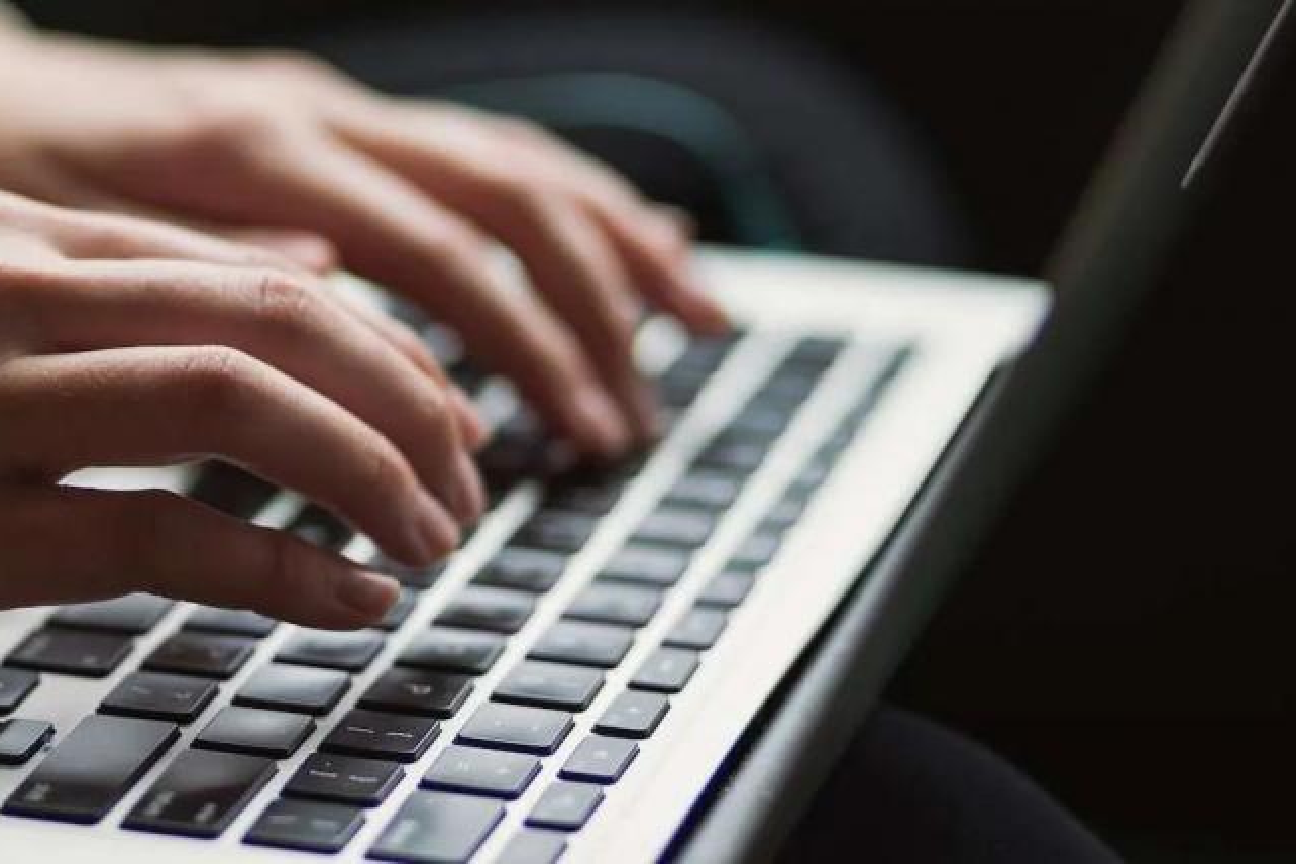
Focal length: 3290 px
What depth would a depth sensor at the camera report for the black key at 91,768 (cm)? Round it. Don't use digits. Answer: Fifty-five centimetres.
